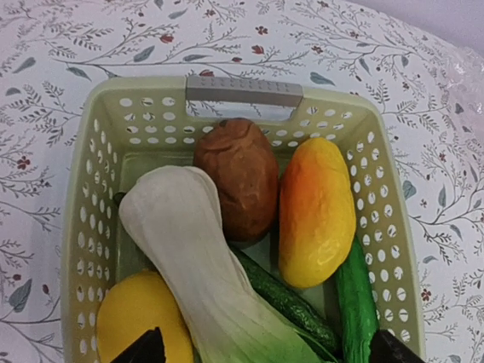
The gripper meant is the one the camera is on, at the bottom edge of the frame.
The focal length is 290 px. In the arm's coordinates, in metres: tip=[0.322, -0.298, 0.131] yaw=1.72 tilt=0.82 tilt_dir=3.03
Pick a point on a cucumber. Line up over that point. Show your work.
Cucumber: pixel (357, 306)
Where the gripper would land: (239, 331)
Offset right in the image ≈ 0.090 m
Offset up in the image ≈ 0.011 m
Image right, in the arm's axes = (cos(yaw), sin(yaw)) = (cos(1.72), sin(1.72)) = (-0.149, 0.989)
Image up, in the arm's axes = (-sin(yaw), cos(yaw)) = (-0.989, -0.149)
Move = offset right × image right + offset up × image up = 0.090 × (-0.149, 0.989) + 0.011 × (-0.989, -0.149) = (-0.024, 0.087) m
Target = tip + move = (0.322, -0.298) + (-0.024, 0.087) = (0.298, -0.211) m
Distance to move = √((-0.024)² + 0.087²) = 0.090 m
Lined up already (within 0.02 m)? 0.090 ≥ 0.02, so no
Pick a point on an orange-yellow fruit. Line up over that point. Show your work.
Orange-yellow fruit: pixel (317, 221)
Where the gripper would land: (239, 331)
Offset right in the image ≈ 0.052 m
Offset up in the image ≈ 0.069 m
Image right, in the arm's axes = (cos(yaw), sin(yaw)) = (cos(1.72), sin(1.72)) = (-0.149, 0.989)
Image up, in the arm's axes = (-sin(yaw), cos(yaw)) = (-0.989, -0.149)
Move = offset right × image right + offset up × image up = 0.052 × (-0.149, 0.989) + 0.069 × (-0.989, -0.149) = (-0.076, 0.041) m
Target = tip + move = (0.322, -0.298) + (-0.076, 0.041) = (0.246, -0.257) m
Distance to move = √((-0.076)² + 0.041²) = 0.086 m
Lined up already (within 0.02 m)? 0.086 ≥ 0.02, so no
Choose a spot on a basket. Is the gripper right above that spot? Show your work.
Basket: pixel (137, 128)
Where the gripper would land: (239, 331)
Offset right in the image ≈ -0.077 m
Offset up in the image ≈ 0.134 m
Image right, in the arm's axes = (cos(yaw), sin(yaw)) = (cos(1.72), sin(1.72)) = (-0.149, 0.989)
Image up, in the arm's axes = (-sin(yaw), cos(yaw)) = (-0.989, -0.149)
Move = offset right × image right + offset up × image up = -0.077 × (-0.149, 0.989) + 0.134 × (-0.989, -0.149) = (-0.121, -0.096) m
Target = tip + move = (0.322, -0.298) + (-0.121, -0.096) = (0.201, -0.394) m
Distance to move = √((-0.121)² + (-0.096)²) = 0.154 m
Lined up (within 0.02 m)? 0.154 ≥ 0.02, so no
